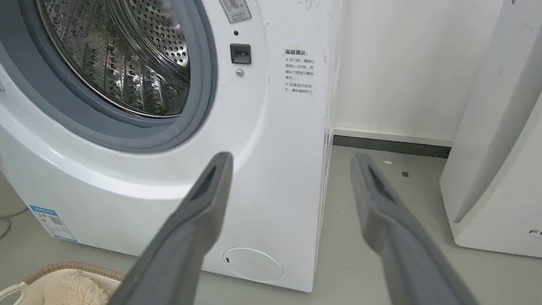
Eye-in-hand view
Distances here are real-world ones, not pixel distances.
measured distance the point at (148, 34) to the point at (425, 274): 826 millimeters
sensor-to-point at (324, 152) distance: 368 millimeters
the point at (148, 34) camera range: 747 millimeters
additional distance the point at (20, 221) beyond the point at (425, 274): 720 millimeters
